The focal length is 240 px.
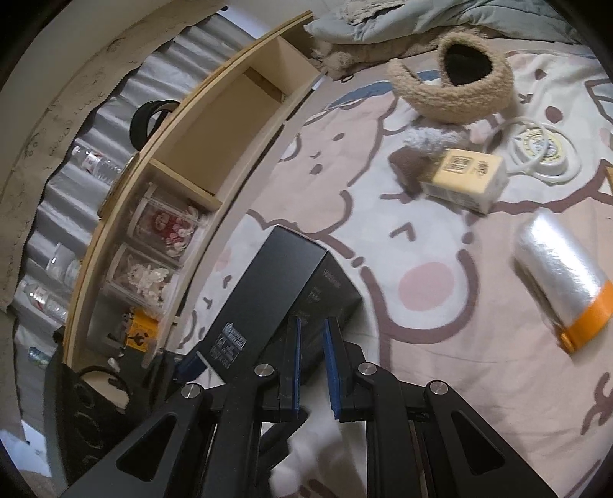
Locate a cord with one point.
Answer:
[540, 149]

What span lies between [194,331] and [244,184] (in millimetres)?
418

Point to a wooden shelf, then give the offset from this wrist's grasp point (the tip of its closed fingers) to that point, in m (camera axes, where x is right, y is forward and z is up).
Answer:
(199, 153), offset (-0.398, 0.600, 0.438)

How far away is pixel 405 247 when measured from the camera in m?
0.199

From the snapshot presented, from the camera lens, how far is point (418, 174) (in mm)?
198

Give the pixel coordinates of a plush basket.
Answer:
(456, 82)

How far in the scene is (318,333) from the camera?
151 mm

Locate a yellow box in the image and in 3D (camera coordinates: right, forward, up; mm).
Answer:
[466, 180], at (126, 151, 67)

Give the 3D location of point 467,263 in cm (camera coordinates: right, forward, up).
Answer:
(11.9, 14.8, 0.0)

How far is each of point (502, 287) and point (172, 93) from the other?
112.1 centimetres

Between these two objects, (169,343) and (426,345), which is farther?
(169,343)

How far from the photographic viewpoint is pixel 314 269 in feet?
0.404

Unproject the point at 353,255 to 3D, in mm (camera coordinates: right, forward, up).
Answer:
(45, 237, 9)

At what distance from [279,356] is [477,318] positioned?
12.9 cm

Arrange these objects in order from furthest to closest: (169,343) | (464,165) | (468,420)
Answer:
(169,343) > (464,165) > (468,420)

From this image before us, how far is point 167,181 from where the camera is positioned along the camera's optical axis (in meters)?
0.530

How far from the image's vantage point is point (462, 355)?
0.120m

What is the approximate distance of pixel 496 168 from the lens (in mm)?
132

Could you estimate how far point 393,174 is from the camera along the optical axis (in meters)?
0.258

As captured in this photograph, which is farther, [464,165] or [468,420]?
[464,165]

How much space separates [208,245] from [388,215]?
48.2 centimetres
